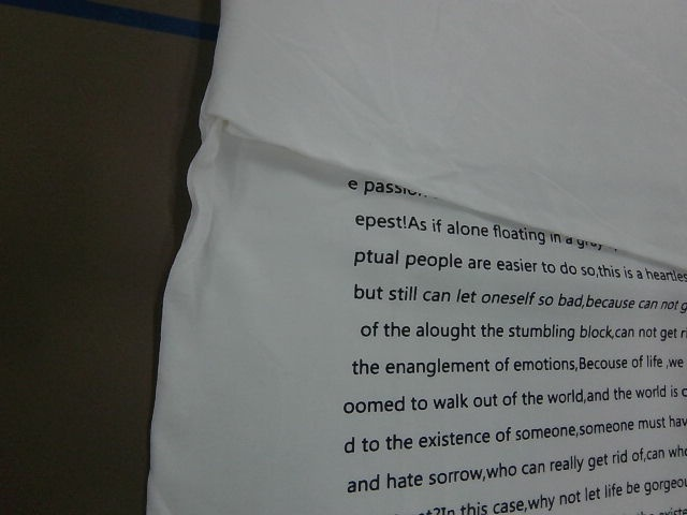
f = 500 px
how far away is pixel 251,156 from the camera in this shot
(Unit: mm) Leave out the unit.
281
So how far away from us is pixel 516,293 in this picture in mm? Leave out the unit.
332
Depth check: is pixel 412,293 in front of pixel 2,441 from the camera's point of view? Return a boolean.
False
How far does pixel 501,348 lie from the point of view of this shot in mm? Leave out the unit.
328
Is the camera closer to pixel 454,437 than to pixel 629,211? Return a boolean.
True
